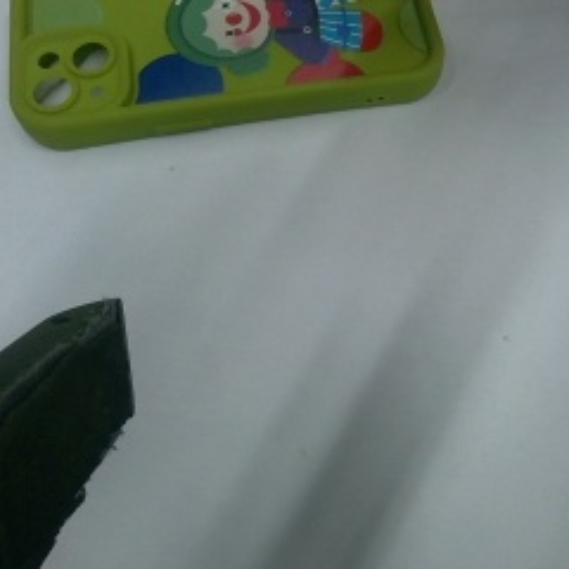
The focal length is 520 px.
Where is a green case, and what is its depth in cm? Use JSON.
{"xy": [221, 72], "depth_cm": 17.8}
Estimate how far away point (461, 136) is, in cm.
18.7
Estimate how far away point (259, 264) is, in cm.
16.9
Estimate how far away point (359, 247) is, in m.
0.173
